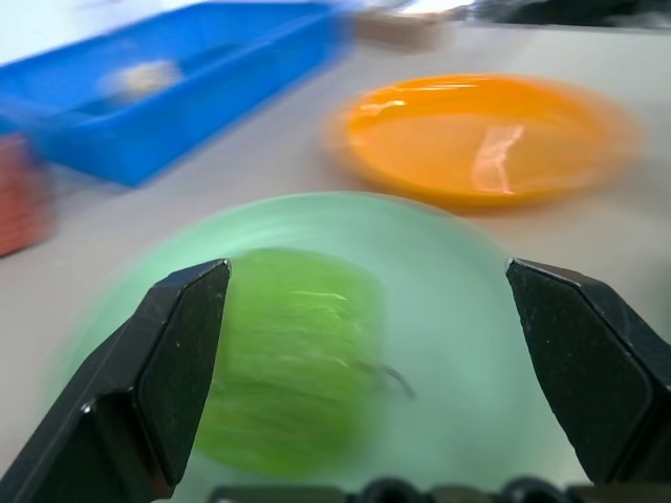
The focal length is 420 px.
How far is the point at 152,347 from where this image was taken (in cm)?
6.4

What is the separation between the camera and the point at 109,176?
324 millimetres

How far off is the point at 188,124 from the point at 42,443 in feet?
1.042

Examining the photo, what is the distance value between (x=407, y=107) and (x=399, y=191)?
14.0cm

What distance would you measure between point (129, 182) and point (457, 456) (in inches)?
11.53

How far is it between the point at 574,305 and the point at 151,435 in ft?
0.249

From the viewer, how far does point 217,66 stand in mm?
333

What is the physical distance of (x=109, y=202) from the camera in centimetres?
30.4

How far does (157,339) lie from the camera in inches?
2.57

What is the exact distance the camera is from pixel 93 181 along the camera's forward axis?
1.081ft

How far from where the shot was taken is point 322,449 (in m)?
0.136

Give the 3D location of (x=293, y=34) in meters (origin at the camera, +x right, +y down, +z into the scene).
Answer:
(-0.041, -0.213, 0.400)

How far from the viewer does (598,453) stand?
6.9cm

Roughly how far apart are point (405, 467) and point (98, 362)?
4.15 inches

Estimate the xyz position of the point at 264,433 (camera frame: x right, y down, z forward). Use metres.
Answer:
(-0.023, 0.060, 0.137)

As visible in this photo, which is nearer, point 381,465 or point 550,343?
point 550,343

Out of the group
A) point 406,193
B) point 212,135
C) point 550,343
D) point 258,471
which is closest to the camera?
point 550,343

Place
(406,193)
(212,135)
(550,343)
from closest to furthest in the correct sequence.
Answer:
(550,343) → (406,193) → (212,135)

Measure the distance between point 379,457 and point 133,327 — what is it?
99mm

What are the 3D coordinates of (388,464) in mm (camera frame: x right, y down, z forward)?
(17, 69, 134)

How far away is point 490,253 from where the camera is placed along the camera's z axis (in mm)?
199

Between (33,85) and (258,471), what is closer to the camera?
(258,471)

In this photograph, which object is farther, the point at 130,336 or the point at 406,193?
the point at 406,193
